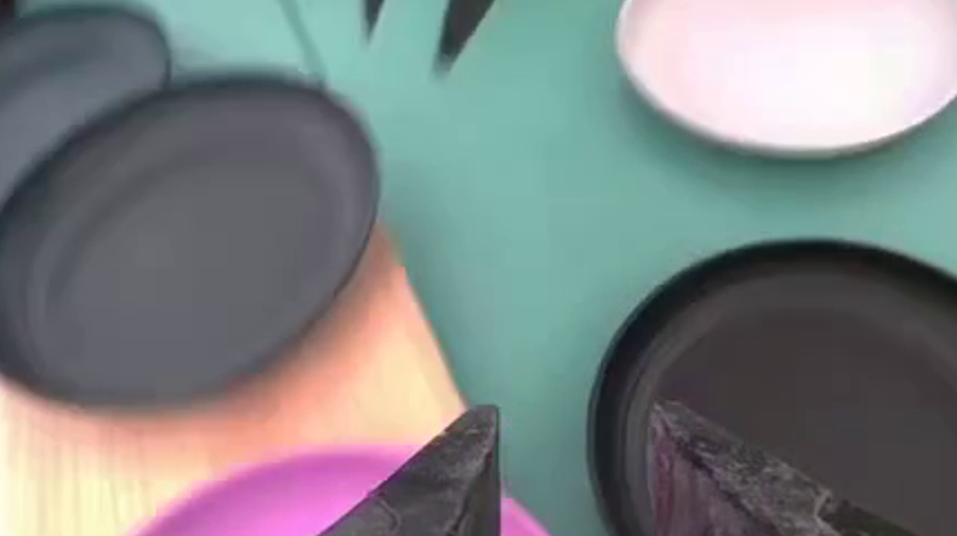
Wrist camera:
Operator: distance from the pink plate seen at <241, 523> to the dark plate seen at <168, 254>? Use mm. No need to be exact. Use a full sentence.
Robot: A string stretched from the pink plate seen at <241, 523> to the dark plate seen at <168, 254> would measure 147 millimetres.
